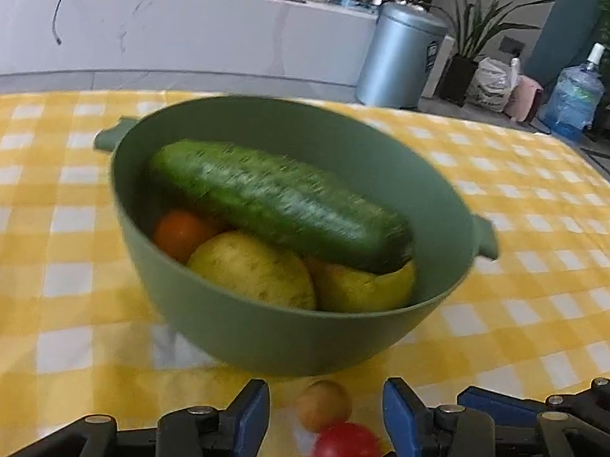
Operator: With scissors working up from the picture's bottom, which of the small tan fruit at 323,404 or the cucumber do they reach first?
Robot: The small tan fruit.
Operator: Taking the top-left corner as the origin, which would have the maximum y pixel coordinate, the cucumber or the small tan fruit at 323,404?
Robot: The small tan fruit.
